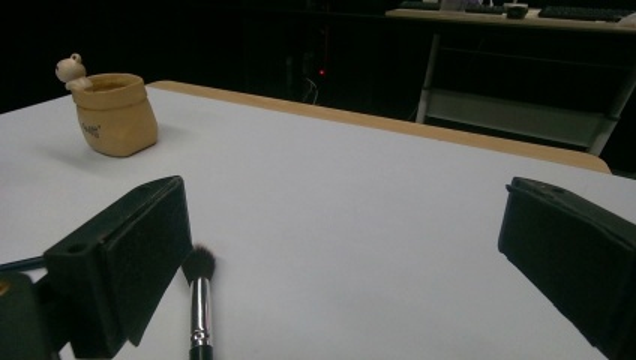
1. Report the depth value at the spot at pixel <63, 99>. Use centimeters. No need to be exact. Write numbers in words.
Fifty-three centimetres
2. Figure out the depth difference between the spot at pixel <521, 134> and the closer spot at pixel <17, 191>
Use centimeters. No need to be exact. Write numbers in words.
One hundred twenty-two centimetres
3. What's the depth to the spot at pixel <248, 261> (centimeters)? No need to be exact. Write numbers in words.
Twenty-four centimetres
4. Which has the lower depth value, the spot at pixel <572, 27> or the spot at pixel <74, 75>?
The spot at pixel <74, 75>
